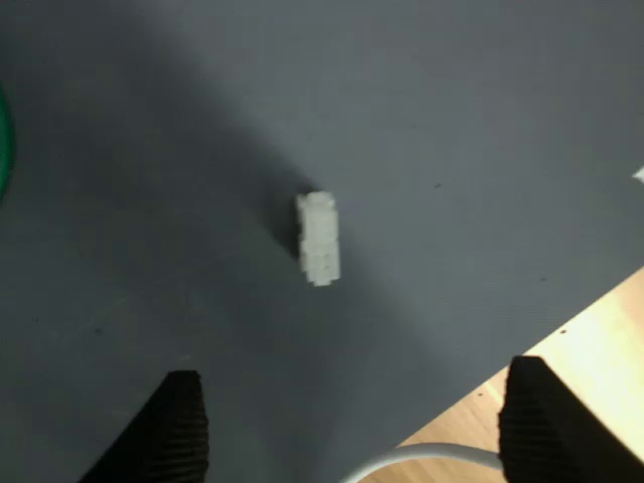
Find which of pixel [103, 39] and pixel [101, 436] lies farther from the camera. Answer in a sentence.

Between pixel [103, 39] and pixel [101, 436], the one lying at greater depth is pixel [101, 436].

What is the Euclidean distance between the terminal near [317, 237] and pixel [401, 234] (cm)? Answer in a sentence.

A straight line from the terminal near [317, 237] to pixel [401, 234] would be 4.0 centimeters long.

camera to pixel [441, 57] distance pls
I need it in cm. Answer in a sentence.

Along the camera's viewing axis, pixel [441, 57] is 21.2 centimeters out.

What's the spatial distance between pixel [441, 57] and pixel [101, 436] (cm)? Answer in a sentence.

The real-world distance between pixel [441, 57] and pixel [101, 436] is approximately 18.8 centimeters.

